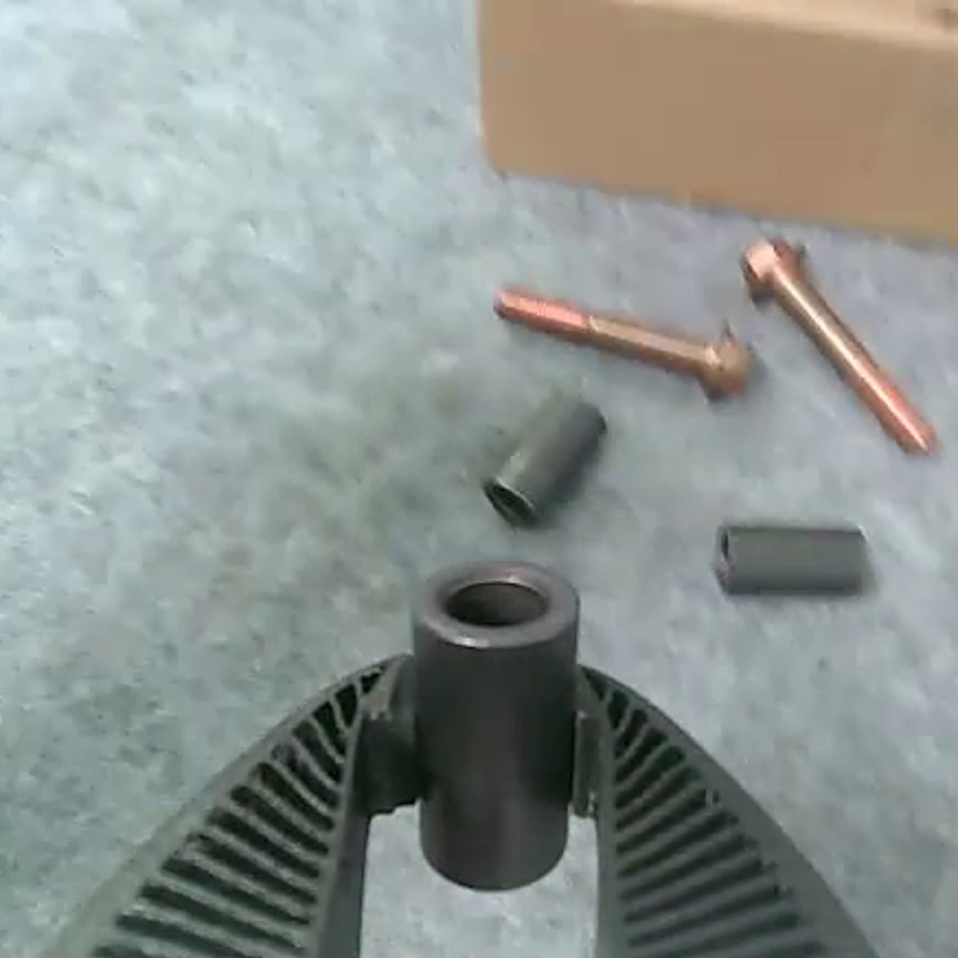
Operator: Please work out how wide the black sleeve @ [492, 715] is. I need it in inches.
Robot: 0.8 inches
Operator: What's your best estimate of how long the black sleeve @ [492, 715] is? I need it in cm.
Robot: 4.2 centimeters
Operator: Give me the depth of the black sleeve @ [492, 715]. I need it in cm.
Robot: 11.1 centimeters
